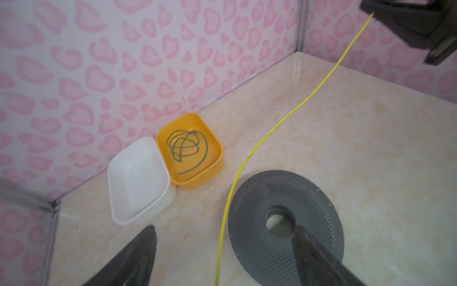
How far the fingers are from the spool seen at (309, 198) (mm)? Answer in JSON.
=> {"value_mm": 278}
